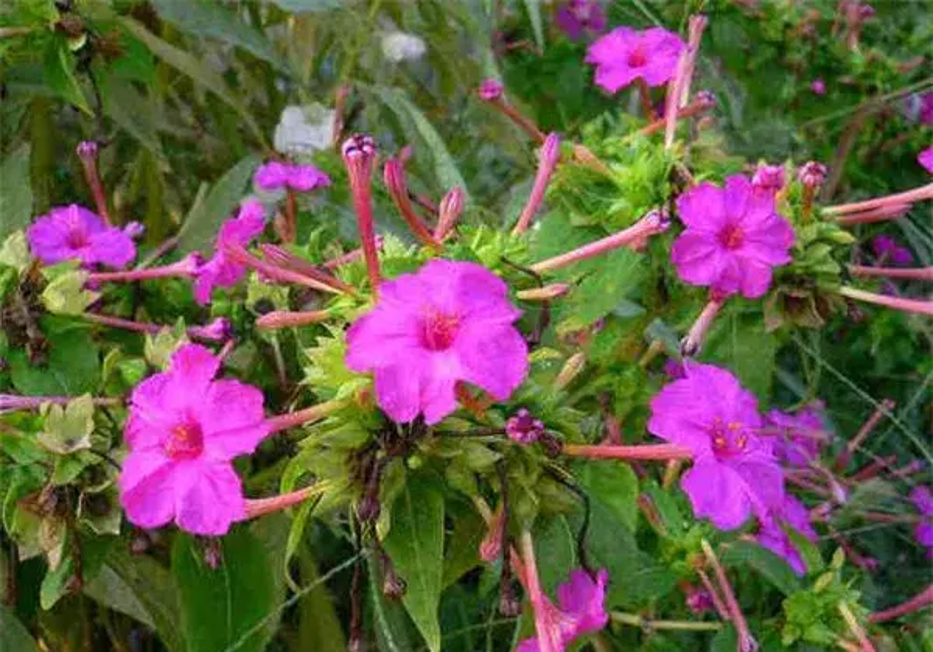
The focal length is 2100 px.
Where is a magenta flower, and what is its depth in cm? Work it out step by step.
Location: (188, 445)
Edge pixels: (178, 525), (207, 350)
Size in the image = √((207 - 178)² + (525 - 350)²) = 177 px
Real size ≈ 3.2 cm
Distance from the camera = focal length × real size / size in the image = 2100 × 3.2 / 177 = 38.0 cm
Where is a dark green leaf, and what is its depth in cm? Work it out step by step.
Location: (215, 207)
Edge pixels: (181, 251), (254, 156)
Size in the image = √((254 - 181)² + (251 - 156)²) = 120 px
Real size ≈ 2.8 cm
Distance from the camera = focal length × real size / size in the image = 2100 × 2.8 / 120 = 49.0 cm
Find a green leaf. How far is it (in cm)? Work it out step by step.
Location: (192, 70)
Edge pixels: (123, 16), (265, 137)
Size in the image = √((265 - 123)² + (137 - 16)²) = 187 px
Real size ≈ 4.6 cm
Distance from the camera = focal length × real size / size in the image = 2100 × 4.6 / 187 = 51.7 cm
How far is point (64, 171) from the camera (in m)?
0.57
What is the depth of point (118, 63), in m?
0.50
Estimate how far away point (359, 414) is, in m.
0.37
